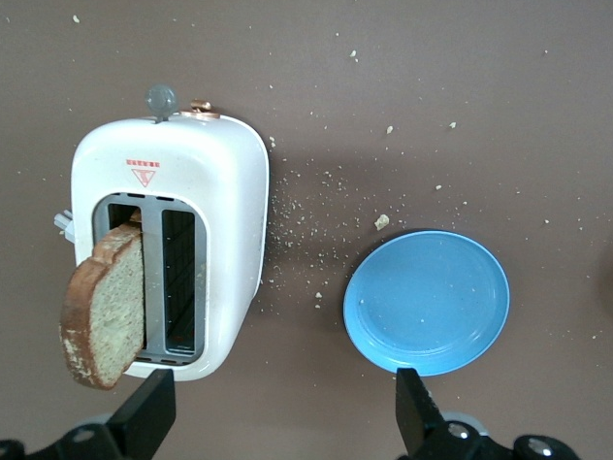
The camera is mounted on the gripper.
Operator: what depth is the toaster at <190, 180> at
[A] 0.07 m
[B] 0.27 m
[C] 0.14 m
[D] 0.04 m
Robot: B
Operator: The blue plate at <428, 304> is how far from the camera?
[A] 0.47 m
[B] 0.05 m
[C] 0.23 m
[D] 0.11 m
Robot: A
Operator: How far away does point <297, 366> sit from the point where this was shot?
[A] 0.51 m
[B] 0.31 m
Robot: A
Operator: Can you measure the toaster at <190, 180> to the blue plate at <428, 304>?
[A] 0.33 m
[B] 0.16 m
Robot: A
Operator: 0.4 m — is point <452, 372> closer than that to the camera?
[A] No
[B] Yes
Robot: A
Operator: Of point <271, 399> and point <161, 17>, which has the smaller depth?
[A] point <271, 399>
[B] point <161, 17>
Robot: B
